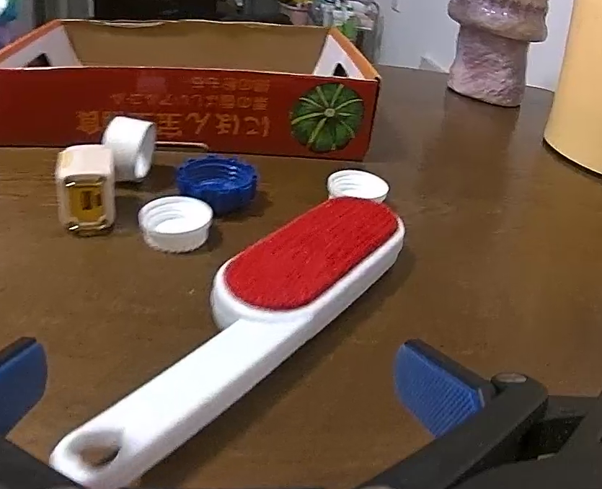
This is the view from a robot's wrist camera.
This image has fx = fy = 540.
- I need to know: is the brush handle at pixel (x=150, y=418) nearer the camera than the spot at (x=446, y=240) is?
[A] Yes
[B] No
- A
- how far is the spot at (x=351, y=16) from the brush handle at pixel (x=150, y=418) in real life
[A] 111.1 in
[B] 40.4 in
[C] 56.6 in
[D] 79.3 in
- D
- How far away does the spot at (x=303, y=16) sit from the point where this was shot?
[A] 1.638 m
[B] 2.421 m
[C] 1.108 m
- B
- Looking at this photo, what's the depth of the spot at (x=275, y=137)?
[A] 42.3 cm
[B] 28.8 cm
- A
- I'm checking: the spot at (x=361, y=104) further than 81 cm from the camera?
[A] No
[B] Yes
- A
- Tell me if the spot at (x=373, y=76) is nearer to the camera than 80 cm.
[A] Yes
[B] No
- A
